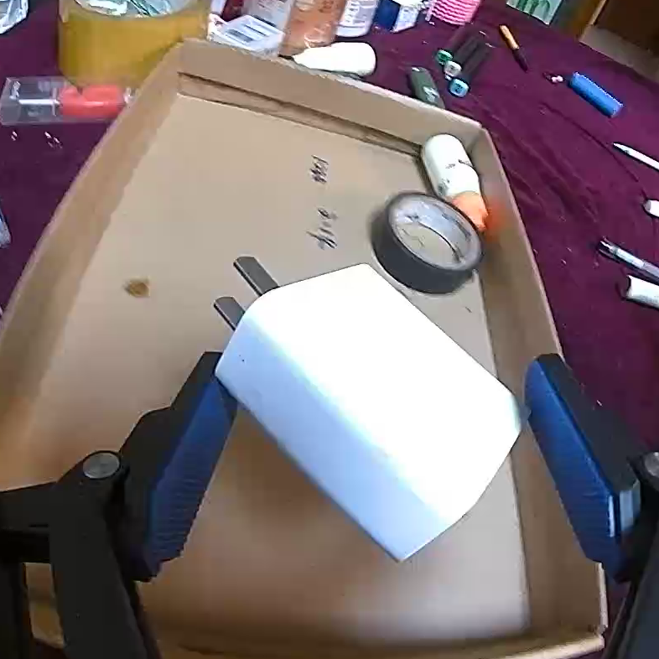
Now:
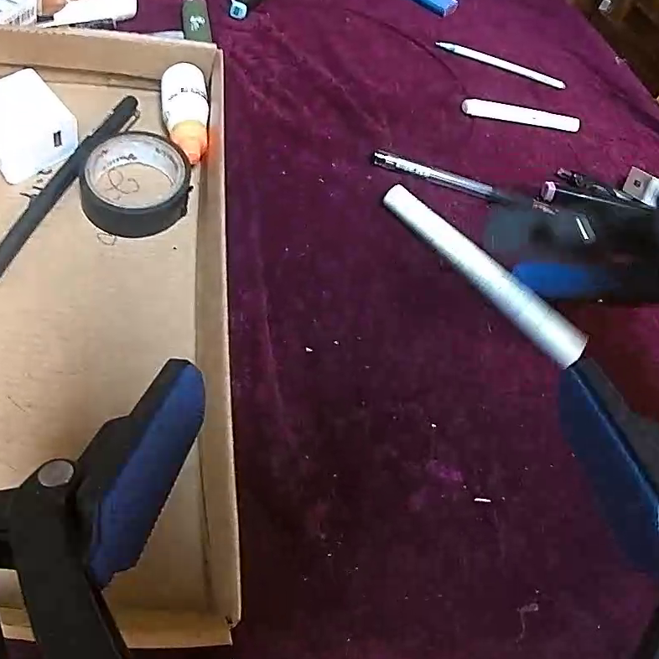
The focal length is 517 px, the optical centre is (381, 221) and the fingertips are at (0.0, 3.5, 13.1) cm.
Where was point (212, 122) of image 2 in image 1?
[491, 196]
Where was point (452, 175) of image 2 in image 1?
[655, 268]
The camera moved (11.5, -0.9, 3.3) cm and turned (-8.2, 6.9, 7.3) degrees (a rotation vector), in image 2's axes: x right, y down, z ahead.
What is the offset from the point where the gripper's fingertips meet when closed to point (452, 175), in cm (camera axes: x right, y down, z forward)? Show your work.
In image 1: (655, 268)
Lens distortion: too large to triangulate
Depth ≈ 33.4 cm
Right of the camera = (x - centre x) × depth / focal length = (452 - 381) × 33.4 / 517 = 4.6 cm
Down from the camera = (y - centre y) × depth / focal length = (175 - 221) × 33.4 / 517 = -3.0 cm
Offset = (right, down, depth) - fingertips = (4.6, -3.0, 33.4) - (0.0, 3.5, 13.1) = (4.6, -6.5, 20.3) cm
Between the fingers? no
